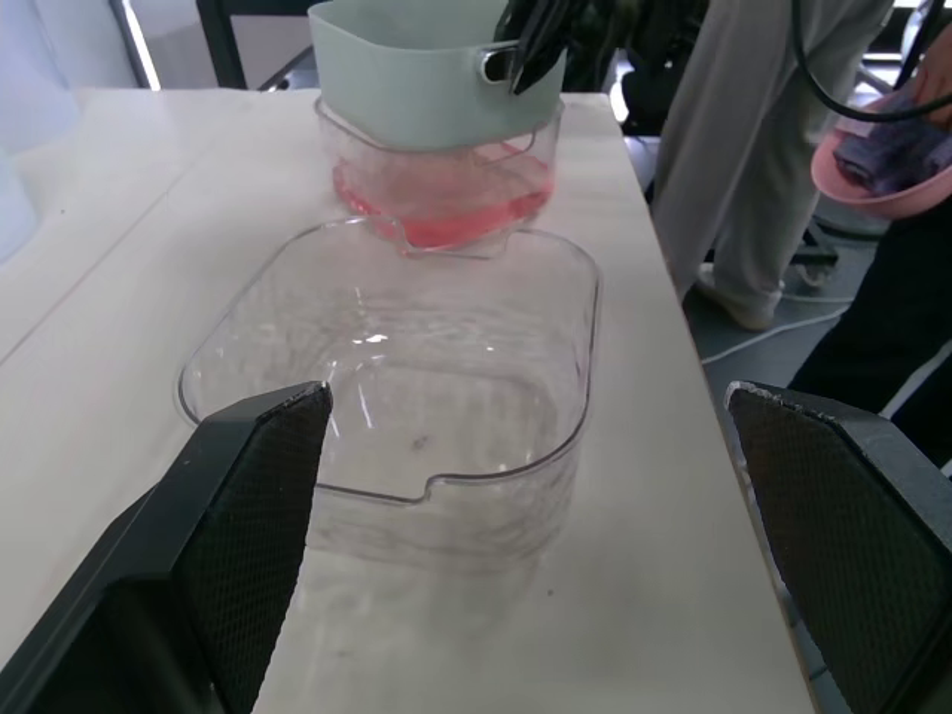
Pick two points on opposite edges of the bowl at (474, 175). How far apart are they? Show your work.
True size ≈ 16.6 cm
Endpoints: (332, 173), (554, 177)
Apparent size = √((554 - 332)² + (177 - 173)²) = 222 px
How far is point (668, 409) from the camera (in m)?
0.293
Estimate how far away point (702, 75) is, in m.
1.058
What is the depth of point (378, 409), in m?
0.293
